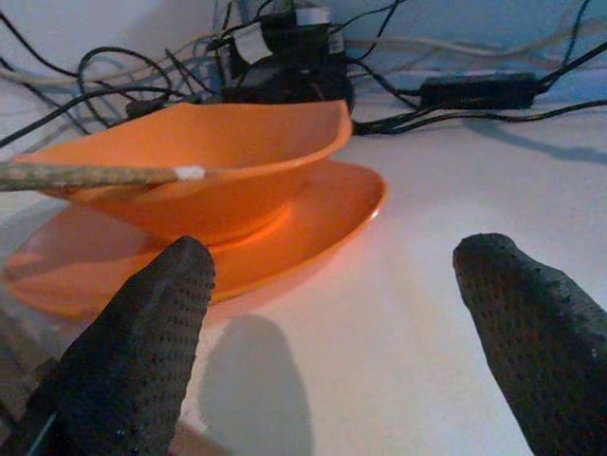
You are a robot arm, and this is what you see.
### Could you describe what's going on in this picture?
An orange bowl sits on an orange plate on a pale tabletop, with a thin stick-like object reaching across the bowl from the left. Two dark, textured gripper fingers are in the foreground. Behind the dishes, a tangle of cables and black electronics lies against the wall.

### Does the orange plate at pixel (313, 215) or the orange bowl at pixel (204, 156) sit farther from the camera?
orange bowl

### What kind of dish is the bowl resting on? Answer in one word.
Plate

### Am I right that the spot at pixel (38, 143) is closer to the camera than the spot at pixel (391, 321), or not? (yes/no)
no

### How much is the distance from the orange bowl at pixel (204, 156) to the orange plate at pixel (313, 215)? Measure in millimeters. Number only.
115

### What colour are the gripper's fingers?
The gripper's fingers are black.

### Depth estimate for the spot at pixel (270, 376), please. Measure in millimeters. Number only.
156

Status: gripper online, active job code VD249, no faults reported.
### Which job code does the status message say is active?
Job code VD249

